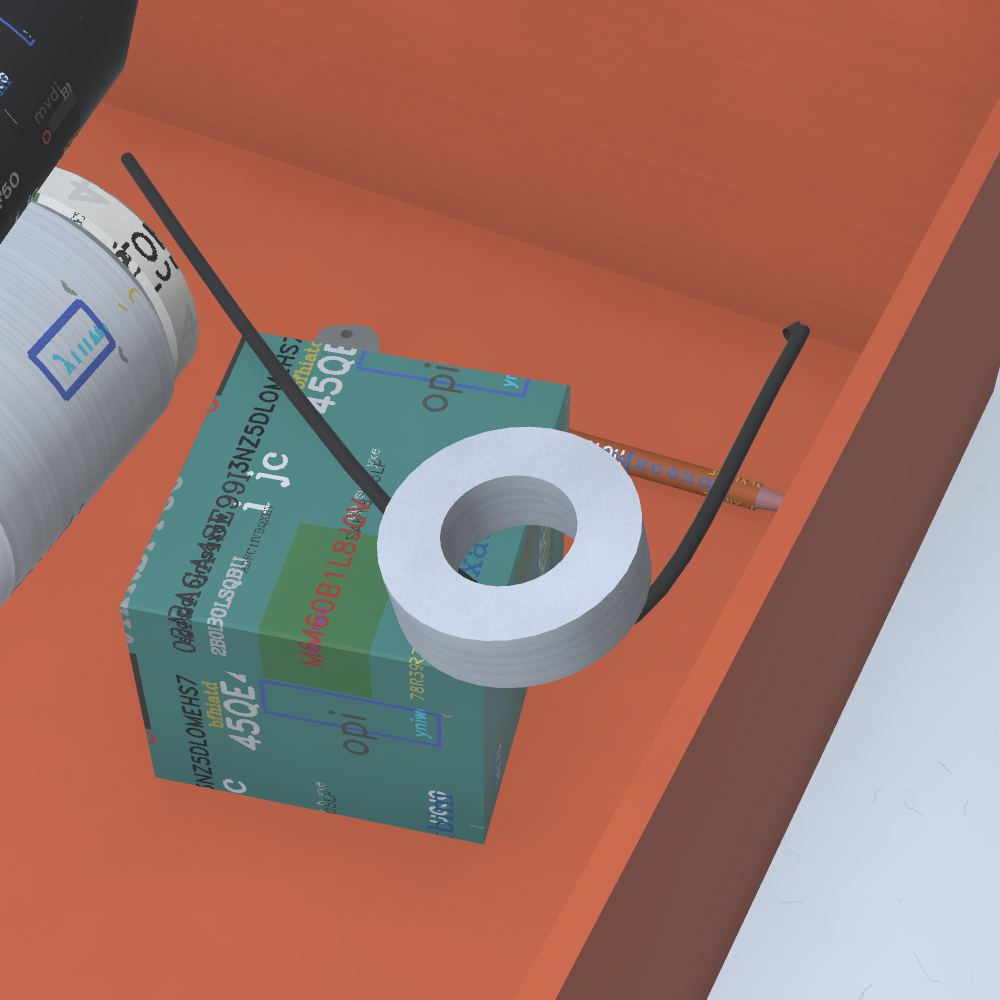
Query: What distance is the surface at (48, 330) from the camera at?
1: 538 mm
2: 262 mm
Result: 1: 538 mm
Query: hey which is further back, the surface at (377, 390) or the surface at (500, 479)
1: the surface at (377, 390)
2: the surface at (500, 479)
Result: 1: the surface at (377, 390)
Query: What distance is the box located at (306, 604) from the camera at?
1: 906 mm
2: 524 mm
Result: 2: 524 mm
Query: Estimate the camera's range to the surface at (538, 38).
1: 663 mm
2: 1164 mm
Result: 1: 663 mm
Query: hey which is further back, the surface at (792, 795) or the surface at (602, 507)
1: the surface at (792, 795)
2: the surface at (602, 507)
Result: 1: the surface at (792, 795)
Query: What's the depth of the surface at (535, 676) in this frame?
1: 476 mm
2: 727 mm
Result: 1: 476 mm
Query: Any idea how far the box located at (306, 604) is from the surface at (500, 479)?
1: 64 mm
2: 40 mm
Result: 1: 64 mm
